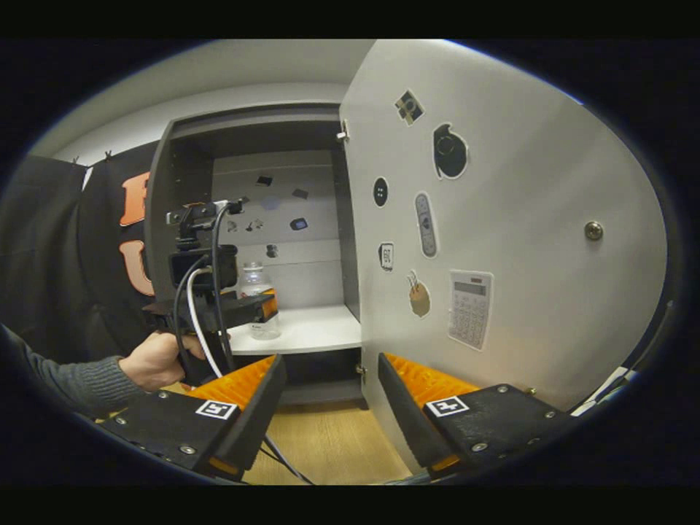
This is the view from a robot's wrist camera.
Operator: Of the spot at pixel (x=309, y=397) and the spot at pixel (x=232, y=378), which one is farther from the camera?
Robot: the spot at pixel (x=309, y=397)
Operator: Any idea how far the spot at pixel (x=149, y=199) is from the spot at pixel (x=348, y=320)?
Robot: about 0.57 m
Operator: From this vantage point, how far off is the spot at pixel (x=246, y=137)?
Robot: about 0.45 m
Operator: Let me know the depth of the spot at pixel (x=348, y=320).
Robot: about 0.61 m
